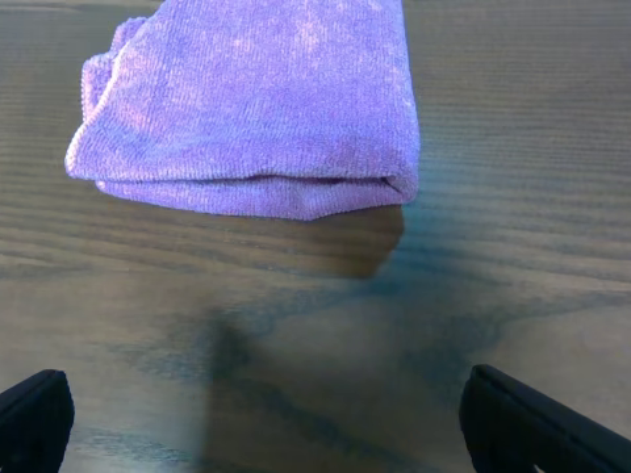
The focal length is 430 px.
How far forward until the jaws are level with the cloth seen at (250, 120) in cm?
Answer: Around 11.5 centimetres forward.
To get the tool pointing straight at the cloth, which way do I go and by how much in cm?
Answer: Go 0.3 centimetres left and 3.7 centimetres up.
